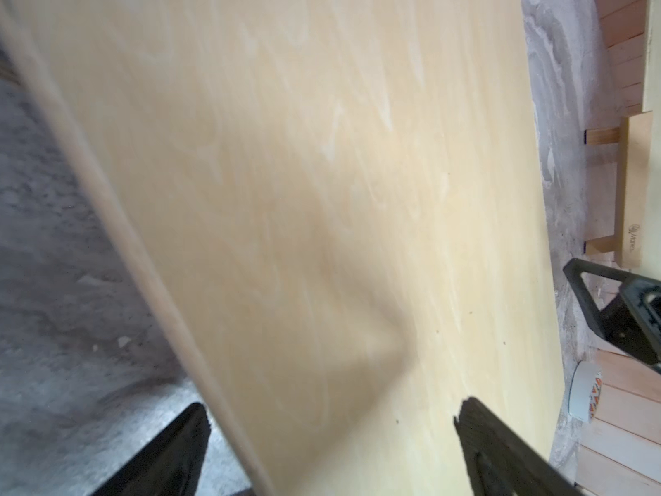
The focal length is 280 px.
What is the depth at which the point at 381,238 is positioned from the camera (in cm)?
10.4

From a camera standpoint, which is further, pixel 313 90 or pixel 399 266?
pixel 399 266

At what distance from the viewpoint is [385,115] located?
0.339 ft

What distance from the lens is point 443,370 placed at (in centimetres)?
13.4

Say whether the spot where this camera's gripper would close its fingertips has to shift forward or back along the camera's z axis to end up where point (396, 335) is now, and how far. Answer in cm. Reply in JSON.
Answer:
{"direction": "forward", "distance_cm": 1.8}

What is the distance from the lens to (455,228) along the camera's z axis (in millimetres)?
138

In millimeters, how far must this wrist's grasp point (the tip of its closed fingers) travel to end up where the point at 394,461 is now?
45

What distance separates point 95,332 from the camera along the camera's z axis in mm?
90

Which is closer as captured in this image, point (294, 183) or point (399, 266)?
point (294, 183)

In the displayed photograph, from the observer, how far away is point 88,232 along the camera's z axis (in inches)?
3.45

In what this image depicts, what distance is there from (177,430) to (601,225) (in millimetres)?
625

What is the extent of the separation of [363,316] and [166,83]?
8.4 cm

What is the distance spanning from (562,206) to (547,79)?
142 millimetres

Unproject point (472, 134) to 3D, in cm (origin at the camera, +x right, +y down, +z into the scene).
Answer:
(7.5, -5.6, 14.7)

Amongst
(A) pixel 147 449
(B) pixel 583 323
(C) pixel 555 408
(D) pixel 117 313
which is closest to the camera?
(A) pixel 147 449

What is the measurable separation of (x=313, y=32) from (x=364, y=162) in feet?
0.13

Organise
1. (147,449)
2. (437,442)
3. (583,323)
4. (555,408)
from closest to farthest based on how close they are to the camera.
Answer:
(147,449) → (437,442) → (555,408) → (583,323)

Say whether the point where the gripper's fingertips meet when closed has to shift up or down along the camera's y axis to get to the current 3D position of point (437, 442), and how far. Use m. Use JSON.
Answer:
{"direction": "down", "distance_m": 0.036}

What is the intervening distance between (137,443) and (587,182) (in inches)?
21.34

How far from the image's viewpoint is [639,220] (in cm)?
34.7

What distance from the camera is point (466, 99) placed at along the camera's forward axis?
14.2 centimetres

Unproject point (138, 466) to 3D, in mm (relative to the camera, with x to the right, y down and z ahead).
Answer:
(-46, 49, 66)

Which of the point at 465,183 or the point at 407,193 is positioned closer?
the point at 407,193

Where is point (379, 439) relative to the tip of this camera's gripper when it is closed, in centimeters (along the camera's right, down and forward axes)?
(1.8, 1.9, 1.4)

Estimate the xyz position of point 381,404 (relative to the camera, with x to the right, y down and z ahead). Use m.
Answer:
(0.020, 0.058, 0.108)

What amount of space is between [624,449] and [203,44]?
2.875ft

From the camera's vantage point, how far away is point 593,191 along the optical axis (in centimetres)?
40.9
